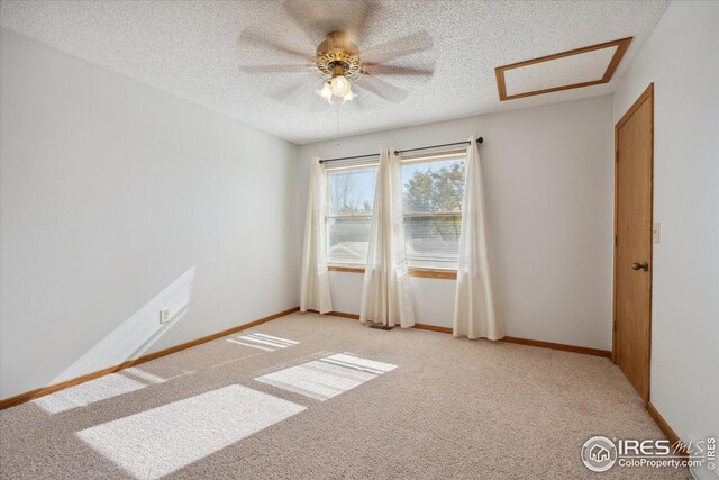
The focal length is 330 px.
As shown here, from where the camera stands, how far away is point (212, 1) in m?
1.85

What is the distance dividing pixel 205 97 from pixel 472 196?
2.95m

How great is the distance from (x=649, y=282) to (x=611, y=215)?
122 centimetres

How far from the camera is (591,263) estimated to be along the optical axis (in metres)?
3.22

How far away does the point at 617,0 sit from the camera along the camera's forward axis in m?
1.84

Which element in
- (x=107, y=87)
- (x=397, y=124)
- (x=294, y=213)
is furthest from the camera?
(x=294, y=213)

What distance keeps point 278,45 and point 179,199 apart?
6.16 ft

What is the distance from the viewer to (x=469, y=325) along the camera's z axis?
361 centimetres

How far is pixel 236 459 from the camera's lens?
1.72 m

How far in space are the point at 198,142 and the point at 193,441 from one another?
2.82 meters

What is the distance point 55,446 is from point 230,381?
1.04m

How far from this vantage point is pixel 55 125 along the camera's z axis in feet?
7.91

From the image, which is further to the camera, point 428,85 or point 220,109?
point 220,109

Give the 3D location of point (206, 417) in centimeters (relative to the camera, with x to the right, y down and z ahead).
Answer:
(-100, 115, 211)

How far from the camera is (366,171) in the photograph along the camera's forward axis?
4480mm

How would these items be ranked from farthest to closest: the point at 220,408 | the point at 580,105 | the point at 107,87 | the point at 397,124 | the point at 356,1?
the point at 397,124
the point at 580,105
the point at 107,87
the point at 220,408
the point at 356,1

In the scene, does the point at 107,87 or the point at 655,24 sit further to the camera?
the point at 107,87

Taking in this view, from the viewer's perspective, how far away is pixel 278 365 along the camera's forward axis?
9.63 ft

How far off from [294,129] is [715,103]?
376 cm

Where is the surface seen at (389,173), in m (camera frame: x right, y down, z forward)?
(0.38, -0.84, 4.11)

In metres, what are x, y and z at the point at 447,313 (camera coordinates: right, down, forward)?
(1.06, 0.88, 3.90)

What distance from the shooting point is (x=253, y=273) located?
420cm
